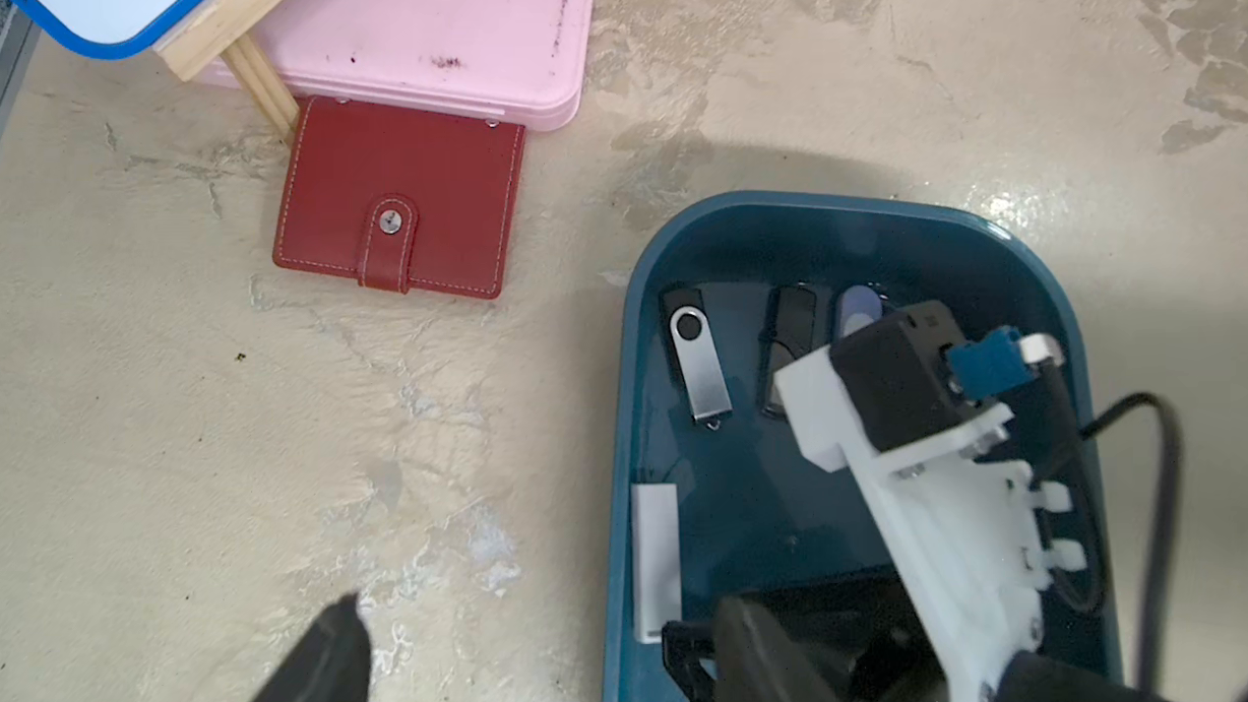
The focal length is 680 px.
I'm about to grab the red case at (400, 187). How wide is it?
Approx. 10.1 centimeters.
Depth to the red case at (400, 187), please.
Approx. 30.6 centimeters.
